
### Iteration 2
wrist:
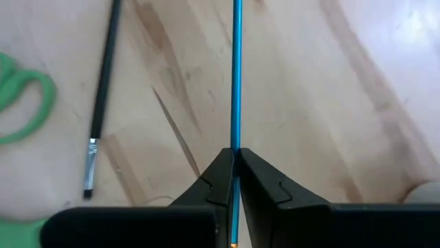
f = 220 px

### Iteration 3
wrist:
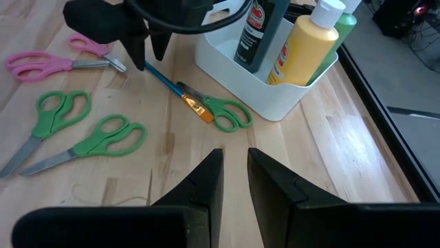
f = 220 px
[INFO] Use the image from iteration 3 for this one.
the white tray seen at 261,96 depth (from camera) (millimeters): 310
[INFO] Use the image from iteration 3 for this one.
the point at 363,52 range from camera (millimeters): 2474

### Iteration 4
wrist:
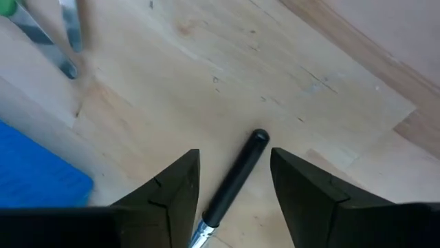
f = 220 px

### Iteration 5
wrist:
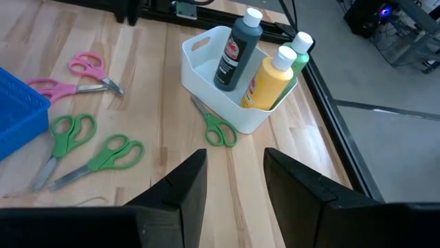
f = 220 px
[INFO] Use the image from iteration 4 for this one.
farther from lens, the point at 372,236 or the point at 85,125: point at 85,125
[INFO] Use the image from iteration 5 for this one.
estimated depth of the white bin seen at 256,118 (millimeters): 371

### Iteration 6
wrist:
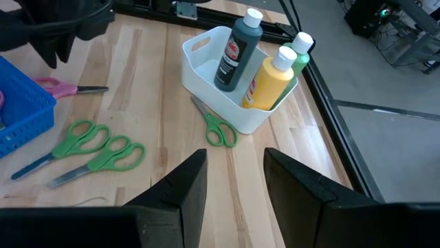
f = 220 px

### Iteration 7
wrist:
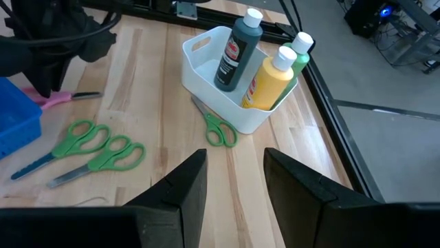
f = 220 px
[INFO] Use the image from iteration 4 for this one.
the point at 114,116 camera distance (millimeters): 137
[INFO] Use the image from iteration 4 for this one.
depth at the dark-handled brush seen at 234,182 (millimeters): 123
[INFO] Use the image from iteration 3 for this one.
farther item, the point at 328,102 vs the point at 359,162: point at 328,102
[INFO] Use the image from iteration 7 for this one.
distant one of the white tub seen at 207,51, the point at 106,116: white tub seen at 207,51
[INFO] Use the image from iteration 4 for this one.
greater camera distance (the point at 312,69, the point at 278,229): point at 278,229
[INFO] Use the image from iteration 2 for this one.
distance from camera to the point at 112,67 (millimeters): 138
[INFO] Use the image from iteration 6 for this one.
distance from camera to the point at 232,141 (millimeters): 398
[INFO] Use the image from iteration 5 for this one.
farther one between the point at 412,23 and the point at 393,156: point at 412,23
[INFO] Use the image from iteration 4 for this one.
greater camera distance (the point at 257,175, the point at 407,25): point at 257,175
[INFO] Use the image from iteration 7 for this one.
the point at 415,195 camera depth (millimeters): 1646
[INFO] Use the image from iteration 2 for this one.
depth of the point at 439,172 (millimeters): 144
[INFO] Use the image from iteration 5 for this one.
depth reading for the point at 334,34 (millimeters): 2890
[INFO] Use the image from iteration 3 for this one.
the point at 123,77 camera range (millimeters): 326
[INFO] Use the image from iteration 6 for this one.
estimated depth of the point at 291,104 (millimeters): 504
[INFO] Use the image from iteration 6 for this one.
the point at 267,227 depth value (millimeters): 329
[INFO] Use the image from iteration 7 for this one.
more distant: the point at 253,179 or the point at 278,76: point at 253,179
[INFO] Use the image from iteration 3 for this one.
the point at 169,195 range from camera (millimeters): 65
